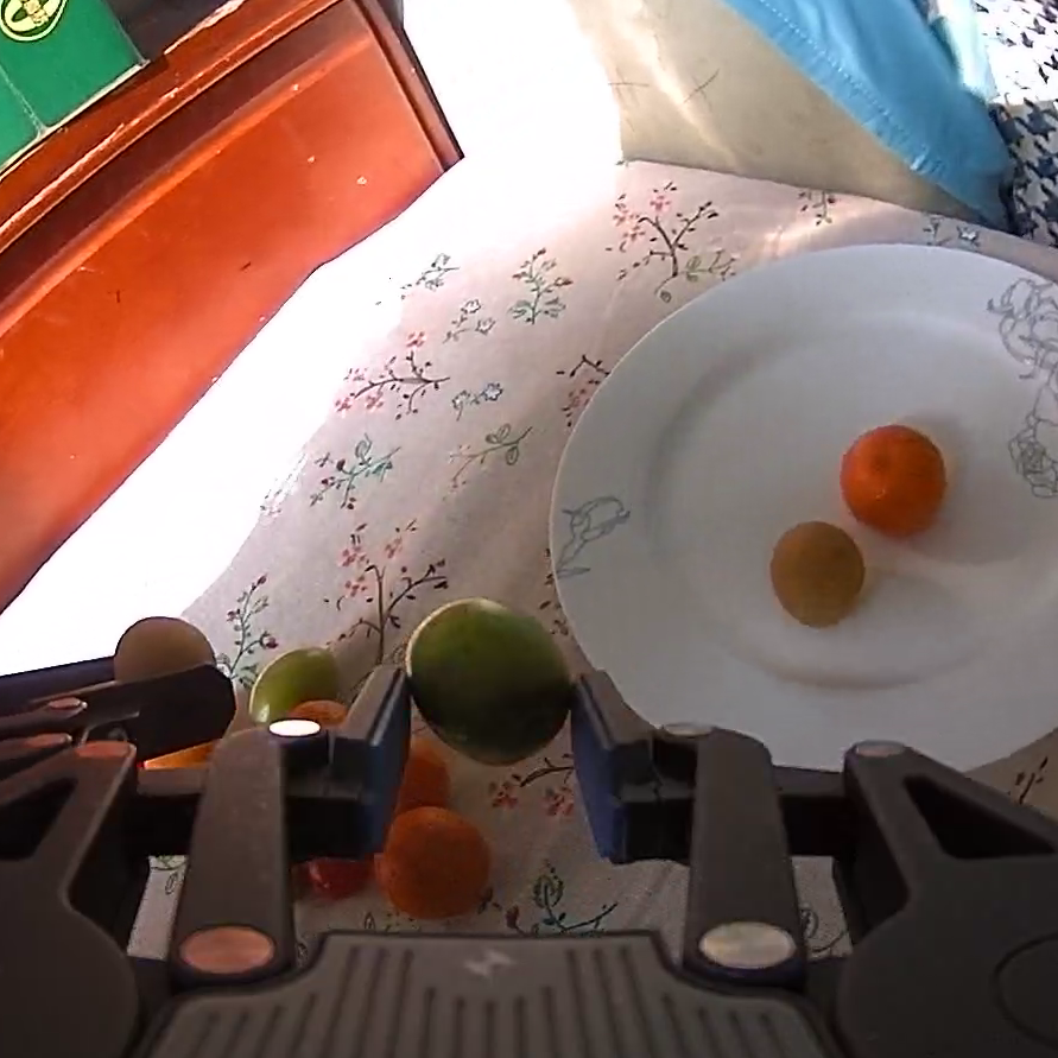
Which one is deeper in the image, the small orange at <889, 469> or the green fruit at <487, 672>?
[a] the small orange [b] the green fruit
[a]

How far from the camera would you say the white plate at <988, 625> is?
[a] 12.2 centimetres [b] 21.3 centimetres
[b]

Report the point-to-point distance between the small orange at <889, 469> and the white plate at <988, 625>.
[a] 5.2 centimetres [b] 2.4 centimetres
[a]

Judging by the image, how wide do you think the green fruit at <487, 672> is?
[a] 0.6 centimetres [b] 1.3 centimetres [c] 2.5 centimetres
[c]

